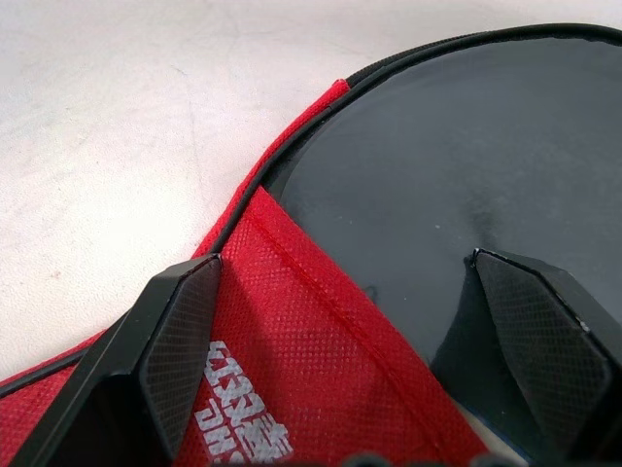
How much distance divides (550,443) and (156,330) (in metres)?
0.075

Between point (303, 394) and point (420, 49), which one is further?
point (420, 49)

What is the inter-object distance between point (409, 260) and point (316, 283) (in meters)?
0.027

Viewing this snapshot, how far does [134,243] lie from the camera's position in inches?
4.77

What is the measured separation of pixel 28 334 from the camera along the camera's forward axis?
0.346 ft

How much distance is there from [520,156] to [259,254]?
0.286ft

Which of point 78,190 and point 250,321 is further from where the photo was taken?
point 78,190

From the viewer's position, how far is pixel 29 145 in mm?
143

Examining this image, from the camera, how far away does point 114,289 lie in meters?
0.113

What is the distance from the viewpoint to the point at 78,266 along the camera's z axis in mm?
117

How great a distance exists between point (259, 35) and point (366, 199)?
113mm

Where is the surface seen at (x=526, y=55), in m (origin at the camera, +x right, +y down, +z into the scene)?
(0.082, -0.066, 0.138)

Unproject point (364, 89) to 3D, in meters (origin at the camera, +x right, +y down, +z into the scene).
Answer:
(0.020, -0.049, 0.127)

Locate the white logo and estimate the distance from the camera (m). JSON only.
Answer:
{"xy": [243, 428], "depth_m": 0.081}

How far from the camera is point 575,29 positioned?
14.9 cm

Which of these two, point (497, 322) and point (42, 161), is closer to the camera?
point (497, 322)

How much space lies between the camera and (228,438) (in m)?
0.080

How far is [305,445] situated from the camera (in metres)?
0.078
